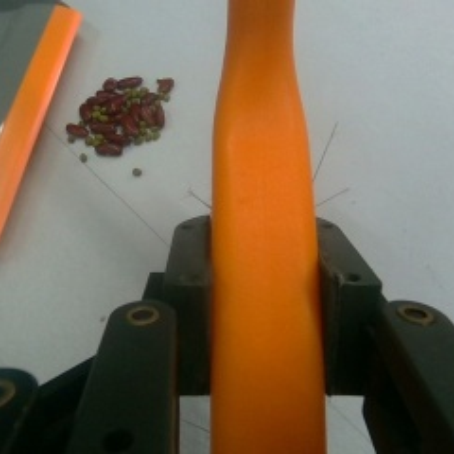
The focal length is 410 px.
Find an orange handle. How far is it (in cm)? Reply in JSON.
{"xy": [269, 417], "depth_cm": 7.5}
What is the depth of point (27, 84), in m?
0.23
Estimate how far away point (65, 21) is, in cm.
25.2
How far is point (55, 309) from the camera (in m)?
0.20
